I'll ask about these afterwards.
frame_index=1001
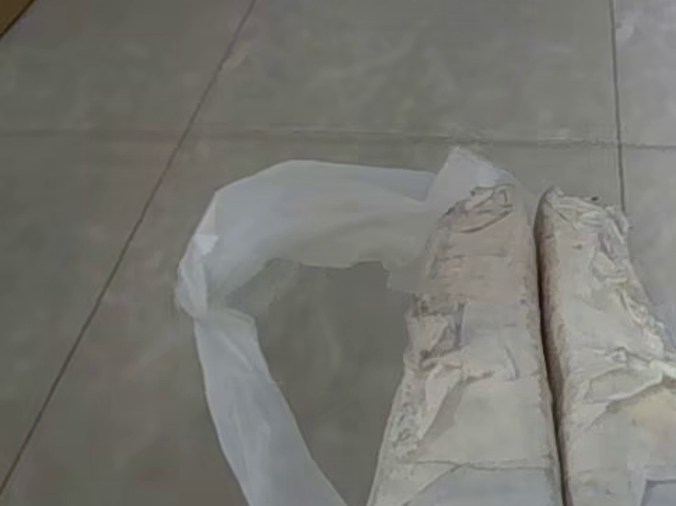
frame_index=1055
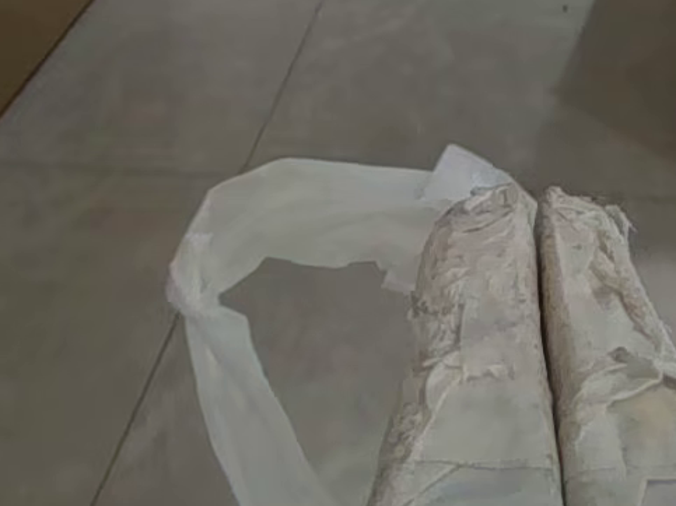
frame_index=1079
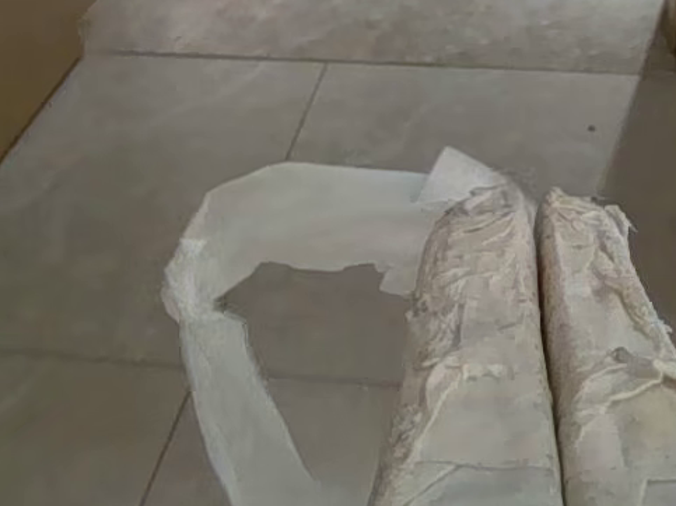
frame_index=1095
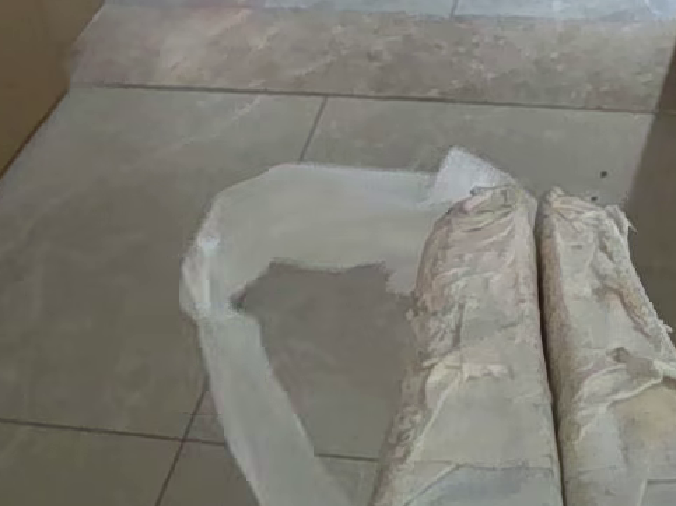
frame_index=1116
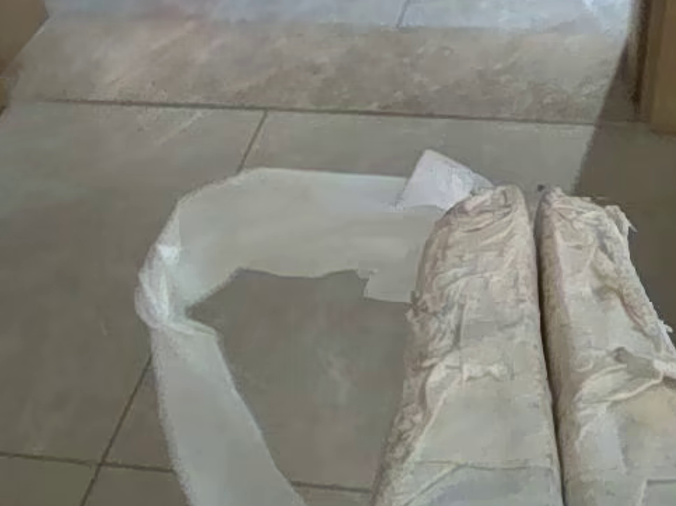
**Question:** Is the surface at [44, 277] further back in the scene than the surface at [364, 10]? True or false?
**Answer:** False.

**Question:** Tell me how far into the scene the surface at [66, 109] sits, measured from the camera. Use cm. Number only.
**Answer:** 141.1

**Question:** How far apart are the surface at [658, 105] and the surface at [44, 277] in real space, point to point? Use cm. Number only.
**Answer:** 81.9

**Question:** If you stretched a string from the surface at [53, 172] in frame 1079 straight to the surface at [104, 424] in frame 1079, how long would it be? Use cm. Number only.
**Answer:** 45.9

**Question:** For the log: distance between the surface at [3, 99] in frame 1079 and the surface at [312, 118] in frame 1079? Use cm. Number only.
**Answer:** 42.4

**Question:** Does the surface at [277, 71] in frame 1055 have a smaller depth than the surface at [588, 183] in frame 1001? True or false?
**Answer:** False.

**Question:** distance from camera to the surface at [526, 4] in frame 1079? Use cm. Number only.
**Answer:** 150.0

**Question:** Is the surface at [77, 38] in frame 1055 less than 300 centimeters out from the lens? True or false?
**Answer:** True.

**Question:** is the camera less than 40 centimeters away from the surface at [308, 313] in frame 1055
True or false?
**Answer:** False.

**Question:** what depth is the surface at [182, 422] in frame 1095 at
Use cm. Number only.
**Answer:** 95.5

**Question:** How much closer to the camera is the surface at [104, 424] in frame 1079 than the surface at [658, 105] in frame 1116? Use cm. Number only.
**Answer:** 22.7

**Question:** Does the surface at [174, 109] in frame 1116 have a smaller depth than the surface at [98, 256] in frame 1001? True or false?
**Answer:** False.

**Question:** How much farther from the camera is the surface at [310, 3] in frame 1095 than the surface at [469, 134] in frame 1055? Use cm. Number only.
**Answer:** 32.7

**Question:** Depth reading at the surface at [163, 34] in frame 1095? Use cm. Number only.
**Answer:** 154.5

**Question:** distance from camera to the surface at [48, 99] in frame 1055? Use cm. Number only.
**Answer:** 141.7

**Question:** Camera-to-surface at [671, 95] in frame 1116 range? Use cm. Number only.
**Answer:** 117.7

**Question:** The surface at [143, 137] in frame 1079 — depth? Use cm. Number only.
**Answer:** 133.4

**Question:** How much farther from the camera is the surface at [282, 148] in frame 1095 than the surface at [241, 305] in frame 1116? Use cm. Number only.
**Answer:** 21.5

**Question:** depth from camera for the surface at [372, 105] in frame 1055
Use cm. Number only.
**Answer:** 132.2

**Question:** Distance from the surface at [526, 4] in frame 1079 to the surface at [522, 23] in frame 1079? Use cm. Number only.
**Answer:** 6.3

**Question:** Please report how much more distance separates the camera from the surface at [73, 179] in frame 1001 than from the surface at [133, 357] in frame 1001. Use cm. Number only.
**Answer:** 25.4

